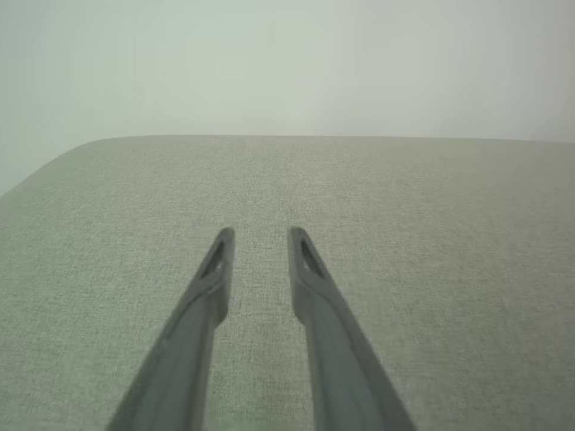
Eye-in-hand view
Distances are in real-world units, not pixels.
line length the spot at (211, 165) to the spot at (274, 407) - 277 mm
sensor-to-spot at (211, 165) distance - 354 mm
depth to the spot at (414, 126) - 660 mm
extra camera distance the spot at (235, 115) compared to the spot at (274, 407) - 473 mm
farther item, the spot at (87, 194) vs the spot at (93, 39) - the spot at (93, 39)
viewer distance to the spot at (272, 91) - 607 mm
